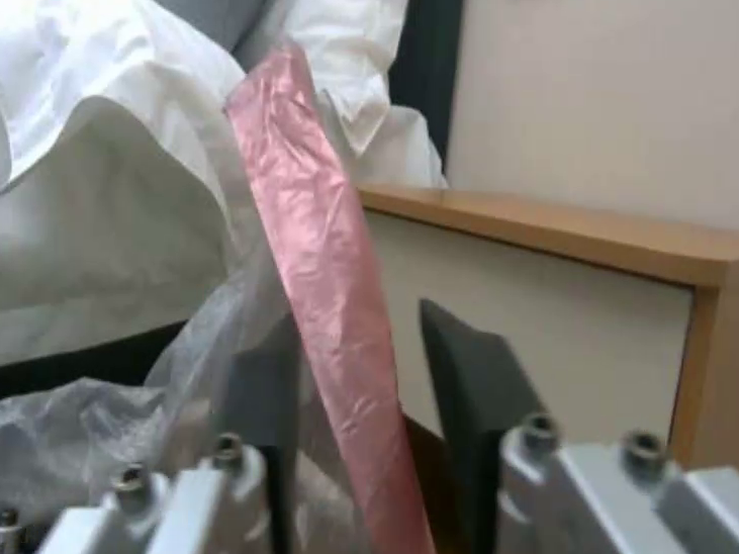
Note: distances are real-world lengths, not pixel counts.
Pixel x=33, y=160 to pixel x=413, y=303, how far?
0.33 m
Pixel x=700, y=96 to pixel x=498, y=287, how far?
0.37 m
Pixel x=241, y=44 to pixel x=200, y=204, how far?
0.39 m
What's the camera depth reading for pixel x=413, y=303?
0.49 m
